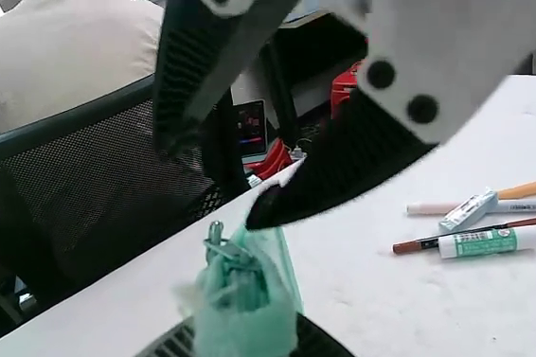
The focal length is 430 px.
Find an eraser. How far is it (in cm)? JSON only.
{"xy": [472, 210], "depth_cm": 39.7}
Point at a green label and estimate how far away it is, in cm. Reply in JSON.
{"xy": [492, 241], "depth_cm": 36.5}
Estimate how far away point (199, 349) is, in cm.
10.4
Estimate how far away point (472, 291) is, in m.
0.349
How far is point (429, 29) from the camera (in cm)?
8.3
